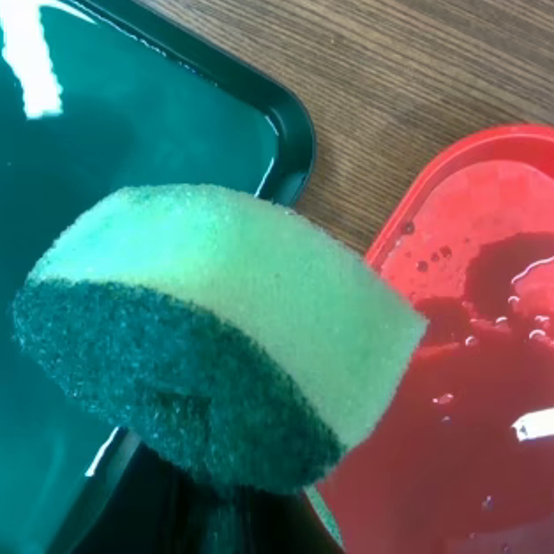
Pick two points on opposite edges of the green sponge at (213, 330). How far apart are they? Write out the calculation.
Actual size ≈ 3.6 cm
Edge pixels: (143, 440), (291, 212)
Apparent size = √((291 - 143)² + (440 - 212)²) = 272 px
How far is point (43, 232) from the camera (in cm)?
24.4
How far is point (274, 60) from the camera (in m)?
0.235
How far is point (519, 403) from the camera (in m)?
0.258
